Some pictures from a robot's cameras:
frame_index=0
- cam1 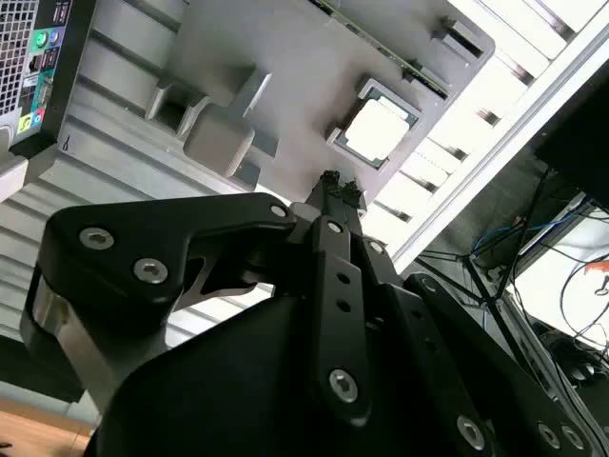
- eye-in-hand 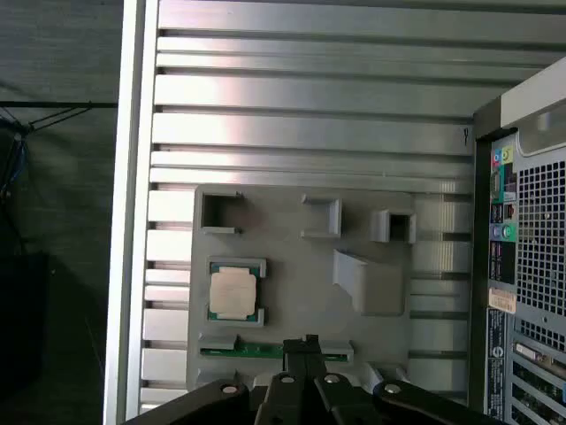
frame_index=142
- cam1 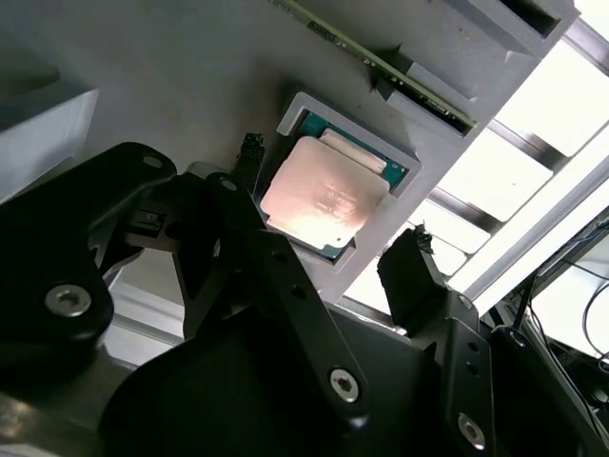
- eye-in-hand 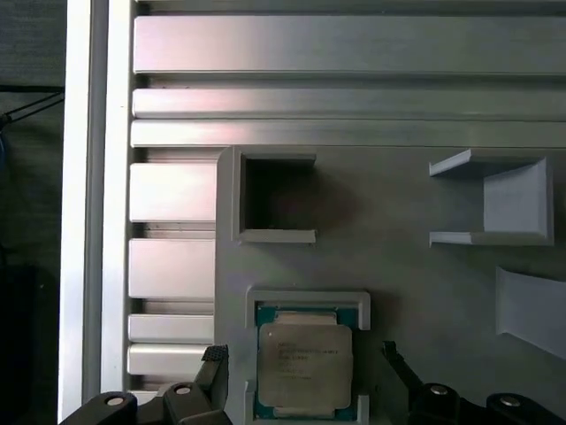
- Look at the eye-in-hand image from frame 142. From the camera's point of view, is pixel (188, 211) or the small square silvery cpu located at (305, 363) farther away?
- Farther: pixel (188, 211)
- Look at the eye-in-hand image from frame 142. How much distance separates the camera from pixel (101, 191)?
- 188 millimetres or so.
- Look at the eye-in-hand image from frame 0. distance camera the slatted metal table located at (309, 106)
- 358 millimetres.
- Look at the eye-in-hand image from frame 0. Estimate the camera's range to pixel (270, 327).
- Its depth is about 345 millimetres.
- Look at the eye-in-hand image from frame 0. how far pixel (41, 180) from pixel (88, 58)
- Around 463 millimetres, point to point.
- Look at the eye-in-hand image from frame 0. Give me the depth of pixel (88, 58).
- The camera is 1242 millimetres from pixel (88, 58).
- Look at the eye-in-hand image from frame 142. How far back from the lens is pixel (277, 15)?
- About 189 millimetres from the camera.
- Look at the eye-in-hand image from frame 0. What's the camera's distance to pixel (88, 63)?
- Approximately 1242 millimetres.
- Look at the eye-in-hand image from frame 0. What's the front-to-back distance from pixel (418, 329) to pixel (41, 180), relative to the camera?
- Looks like 863 millimetres.
